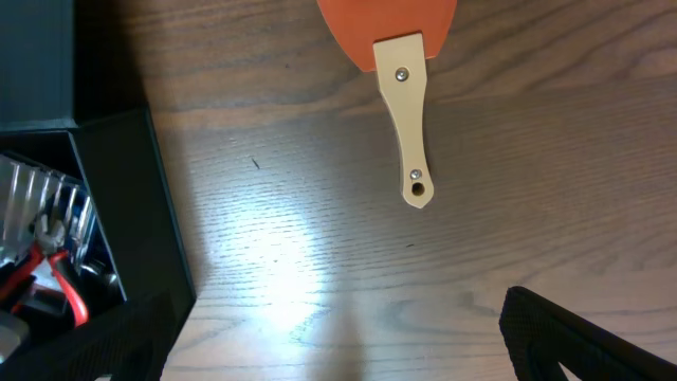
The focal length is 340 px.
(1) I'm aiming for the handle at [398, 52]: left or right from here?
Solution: Right
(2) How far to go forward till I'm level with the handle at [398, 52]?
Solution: 17.8 centimetres
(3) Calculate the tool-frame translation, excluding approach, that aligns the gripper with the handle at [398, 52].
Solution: Right 4.1 centimetres and up 5.9 centimetres
